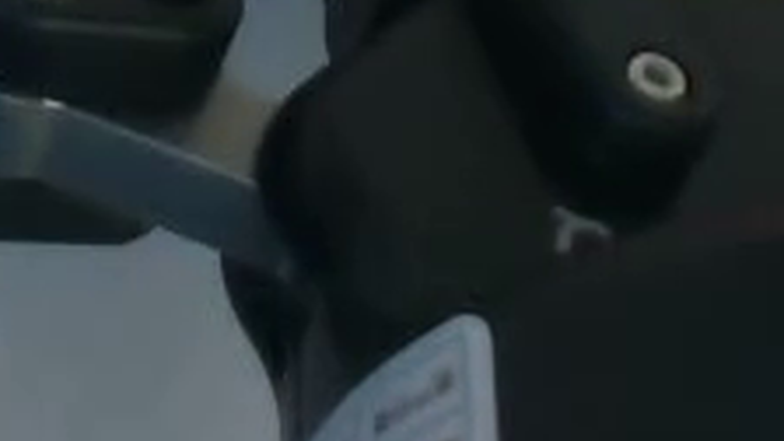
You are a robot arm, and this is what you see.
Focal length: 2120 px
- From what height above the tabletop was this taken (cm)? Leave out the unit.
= 23.3
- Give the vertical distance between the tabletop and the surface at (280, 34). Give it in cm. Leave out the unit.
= 0.0
